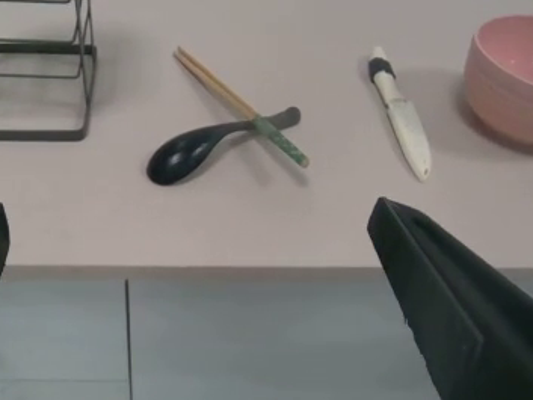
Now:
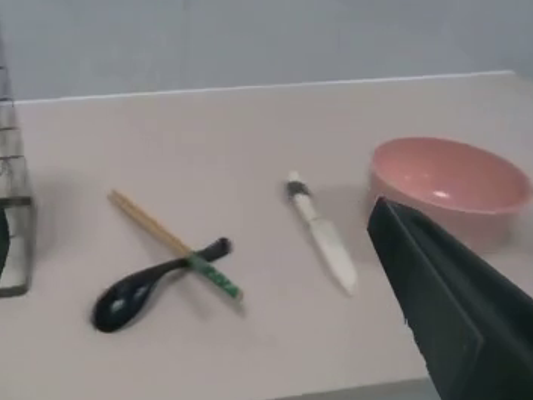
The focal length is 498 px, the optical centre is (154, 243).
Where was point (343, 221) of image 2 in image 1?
[427, 106]
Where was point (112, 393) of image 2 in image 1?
[162, 241]
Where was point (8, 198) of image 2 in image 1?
[71, 42]
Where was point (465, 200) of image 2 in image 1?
out of view
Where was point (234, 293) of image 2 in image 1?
[300, 160]
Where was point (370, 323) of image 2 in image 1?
[440, 210]
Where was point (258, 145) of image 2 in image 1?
[344, 16]
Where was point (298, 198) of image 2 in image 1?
[380, 76]
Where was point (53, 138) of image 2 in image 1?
out of view
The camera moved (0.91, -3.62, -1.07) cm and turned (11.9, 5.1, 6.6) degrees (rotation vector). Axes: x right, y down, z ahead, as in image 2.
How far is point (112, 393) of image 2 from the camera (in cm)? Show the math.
Same point in image 1: (162, 241)
Lens distortion: small
Without the rotation = (162, 241) rotated by (-11.9, -5.1, -6.6) degrees = (123, 347)
Parallax in y = 347 - 393 = -46 px
Pixels from centre = 347 - 243 = 104 px
Depth = (focal length * move down - pixels from centre * move ahead) / parallax = (498 * (-3.62) - 104 * (-1.07)) / (-46) = (-1802.76 - (-111.28)) / (-46) = -1691.48 / (-46) = 36.8 cm
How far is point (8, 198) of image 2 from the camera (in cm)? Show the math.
Same point in image 1: (71, 42)
Lens distortion: small
Without the rotation = (71, 42) rotated by (-11.9, -5.1, -6.6) degrees = (15, 164)
Parallax in y = 164 - 198 = -34 px
Pixels from centre = 164 - 243 = -79 px
Depth = (focal length * move down - pixels from centre * move ahead) / parallax = (498 * (-3.62) - (-79) * (-1.07)) / (-34) = (-1802.76 - 84.53) / (-34) = -1887.29 / (-34) = 55.5 cm
